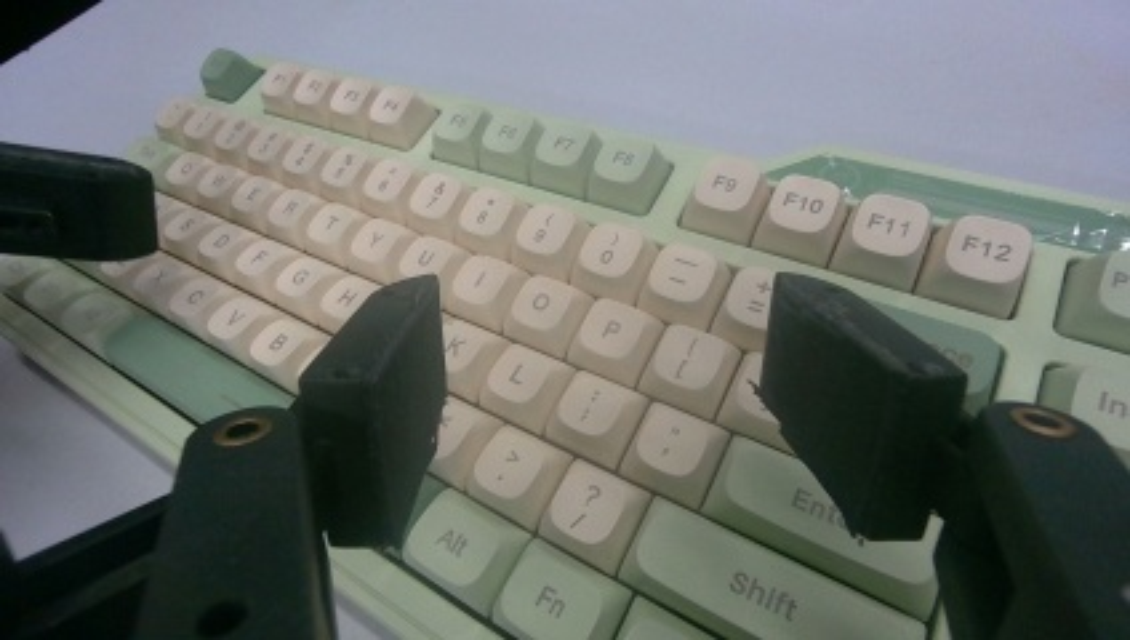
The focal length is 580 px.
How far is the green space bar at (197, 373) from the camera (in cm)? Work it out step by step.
Real span: about 1.9 cm
Endpoints: (176, 410), (213, 348)
Span in the image = sqrt((213 - 176)^2 + (410 - 348)^2) = 72 px
Distance from the camera = focal length * real span / span in the image = 580 * 1.9 / 72 = 15.3 cm
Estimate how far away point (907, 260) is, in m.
0.12
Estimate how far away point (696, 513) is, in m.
0.11
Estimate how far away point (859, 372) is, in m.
0.07
